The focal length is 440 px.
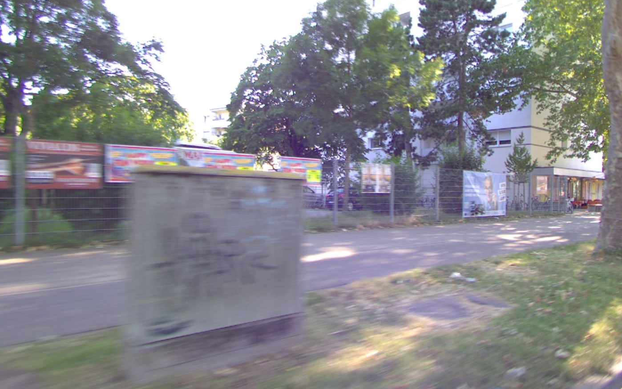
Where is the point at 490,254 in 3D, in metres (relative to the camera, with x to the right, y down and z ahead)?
(3.30, 1.06, 8.05)

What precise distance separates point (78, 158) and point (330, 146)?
28800mm

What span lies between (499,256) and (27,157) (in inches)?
335

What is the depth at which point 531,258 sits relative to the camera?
7.83 m

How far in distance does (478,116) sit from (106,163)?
27.9 meters

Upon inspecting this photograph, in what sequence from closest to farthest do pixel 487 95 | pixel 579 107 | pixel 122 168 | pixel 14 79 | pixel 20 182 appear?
pixel 20 182, pixel 122 168, pixel 14 79, pixel 579 107, pixel 487 95

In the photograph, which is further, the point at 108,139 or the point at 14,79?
the point at 14,79

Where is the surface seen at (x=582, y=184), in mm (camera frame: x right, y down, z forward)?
(25236, -952, 40554)

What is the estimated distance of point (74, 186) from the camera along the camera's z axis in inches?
324

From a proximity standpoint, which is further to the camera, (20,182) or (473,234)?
(473,234)

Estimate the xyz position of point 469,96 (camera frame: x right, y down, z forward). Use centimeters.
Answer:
(1151, -682, 3171)

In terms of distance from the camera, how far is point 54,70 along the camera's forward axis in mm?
9435

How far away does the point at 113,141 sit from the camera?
9657 mm

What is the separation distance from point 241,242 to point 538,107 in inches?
1271

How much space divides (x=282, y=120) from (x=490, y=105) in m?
16.1

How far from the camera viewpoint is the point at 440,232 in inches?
470

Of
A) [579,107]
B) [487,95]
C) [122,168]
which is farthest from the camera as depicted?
[487,95]

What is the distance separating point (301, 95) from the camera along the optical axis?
603 inches

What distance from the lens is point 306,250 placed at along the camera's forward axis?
8.29 metres

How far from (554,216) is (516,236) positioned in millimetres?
9458

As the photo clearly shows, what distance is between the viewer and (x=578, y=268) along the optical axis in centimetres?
696

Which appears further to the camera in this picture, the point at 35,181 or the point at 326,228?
the point at 326,228

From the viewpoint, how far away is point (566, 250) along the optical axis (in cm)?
923
